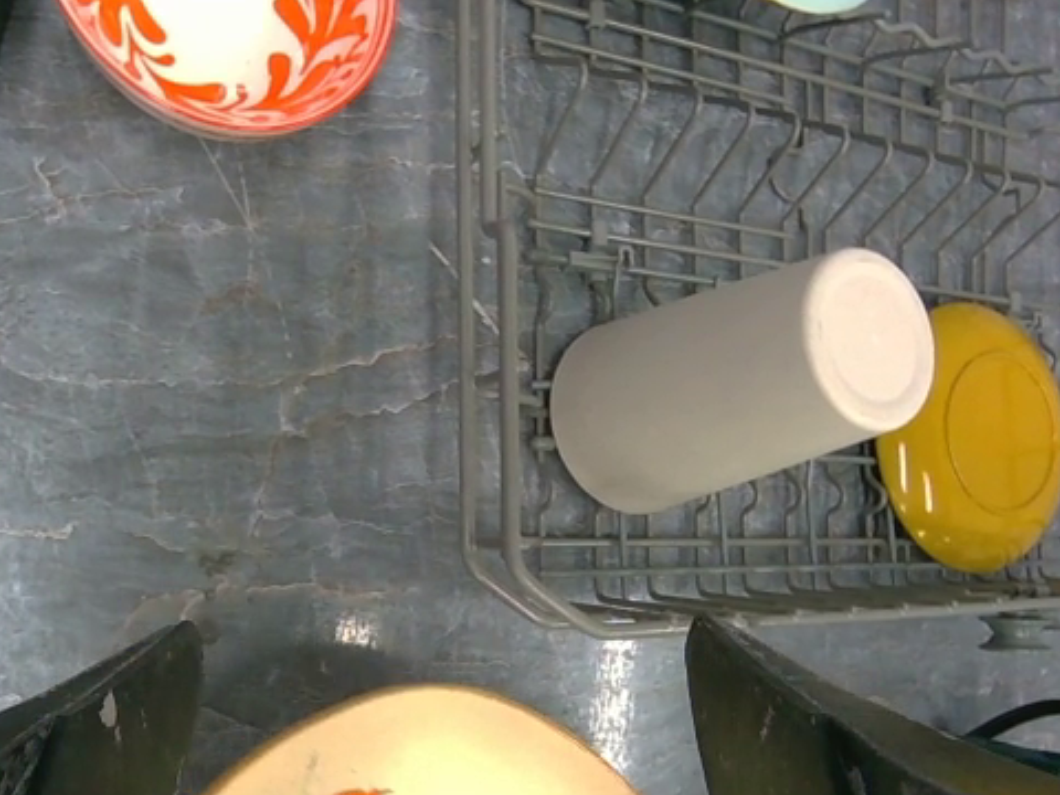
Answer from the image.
To push the cup off the farther of the photo's left and right edges, which side of it do I poke, right or left? Return JSON.
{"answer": "right"}

In a right-to-left scan of the image, is the cup met before or after the midpoint? Return JSON.
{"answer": "before"}

